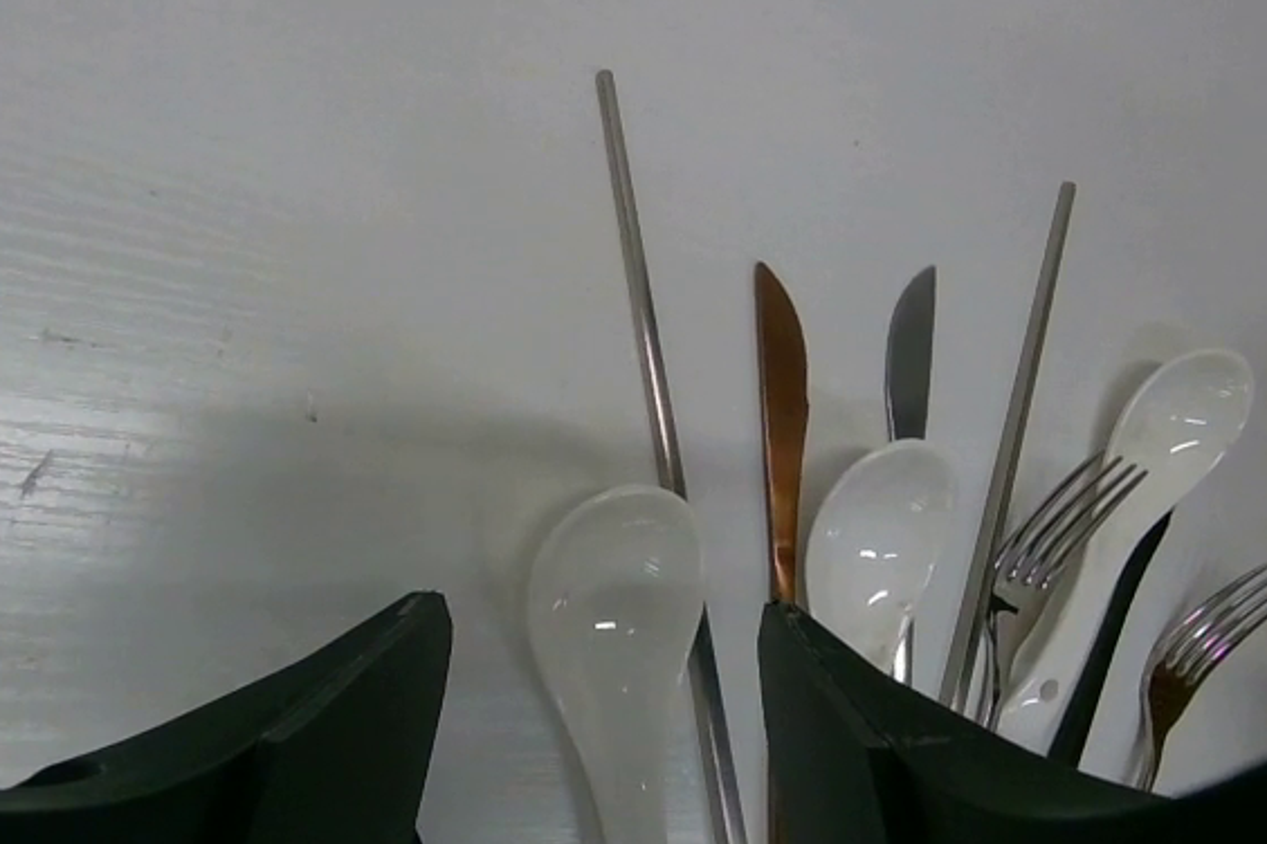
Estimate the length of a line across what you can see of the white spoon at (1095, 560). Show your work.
Real span ≈ 13.4 cm
Edges: (1000, 718), (1225, 350)
Apparent span = √((1225 − 1000)² + (718 − 350)²) = 431 px
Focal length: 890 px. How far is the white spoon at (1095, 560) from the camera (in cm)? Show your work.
Depth = focal length × real span ÷ apparent span = 890 × 13.4 ÷ 431 = 27.7 cm
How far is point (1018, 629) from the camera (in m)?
0.27
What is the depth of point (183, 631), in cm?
17.0
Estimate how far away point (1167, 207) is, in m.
0.29
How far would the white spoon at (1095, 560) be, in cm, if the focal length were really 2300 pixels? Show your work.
Depth = focal length × real span ÷ apparent span = 2300 × 13.4 ÷ 431 = 71.5 cm
